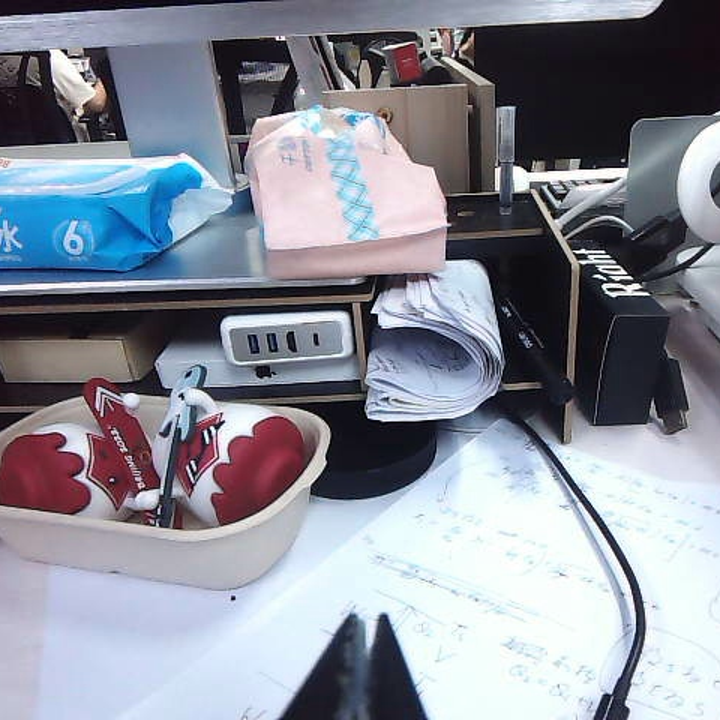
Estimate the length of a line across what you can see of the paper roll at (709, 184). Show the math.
True span ≈ 8.8 cm
Edges: (703, 237), (716, 124)
Apparent span = sqrt((716 - 703)^2 + (237 - 124)^2) = 114 px
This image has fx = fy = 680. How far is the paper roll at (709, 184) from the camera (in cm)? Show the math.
Depth = focal length * true span / apparent span = 680 * 8.8 / 114 = 52.5 cm
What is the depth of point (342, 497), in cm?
39.2
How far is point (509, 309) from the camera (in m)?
0.479
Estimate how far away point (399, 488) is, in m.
0.400
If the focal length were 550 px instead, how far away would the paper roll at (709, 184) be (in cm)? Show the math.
Depth = focal length * true span / apparent span = 550 * 8.8 / 114 = 42.5 cm
